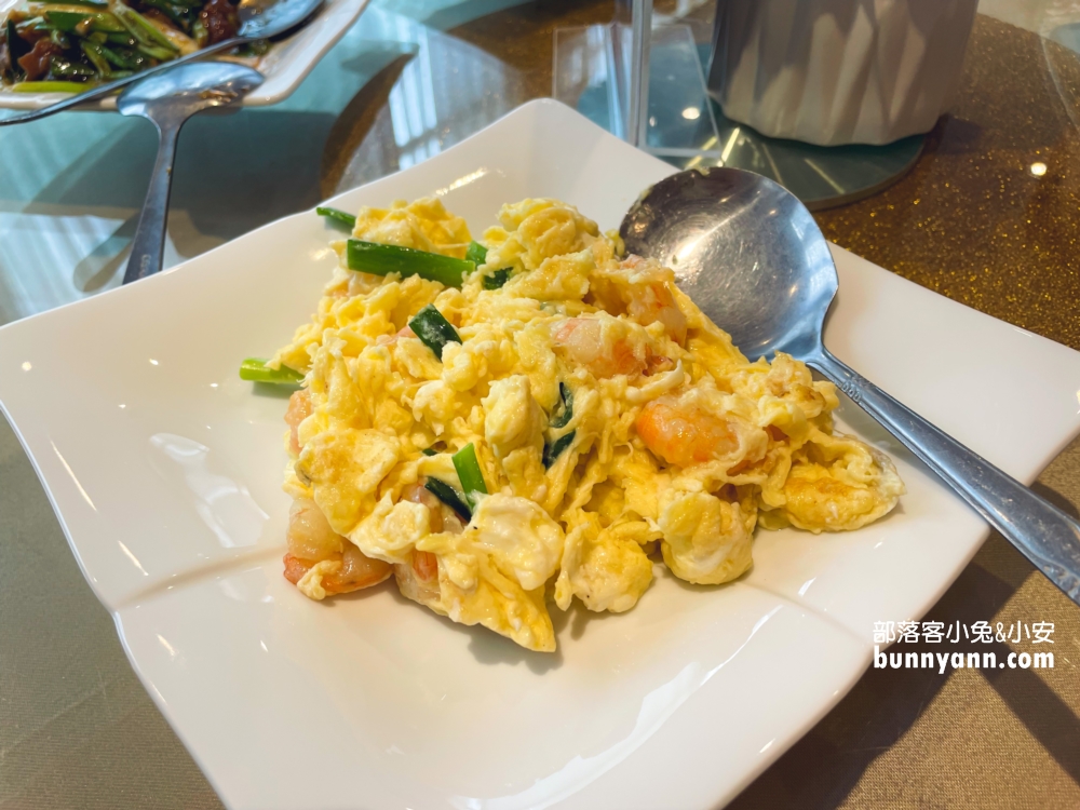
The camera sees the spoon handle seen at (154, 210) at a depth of 32.1 cm.
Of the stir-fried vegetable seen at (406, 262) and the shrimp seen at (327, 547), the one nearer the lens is the shrimp.
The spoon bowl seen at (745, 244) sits 27.6 cm from the camera.
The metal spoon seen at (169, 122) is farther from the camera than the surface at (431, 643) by 12.7 cm.
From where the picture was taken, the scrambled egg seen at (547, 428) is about 22.6 cm away.
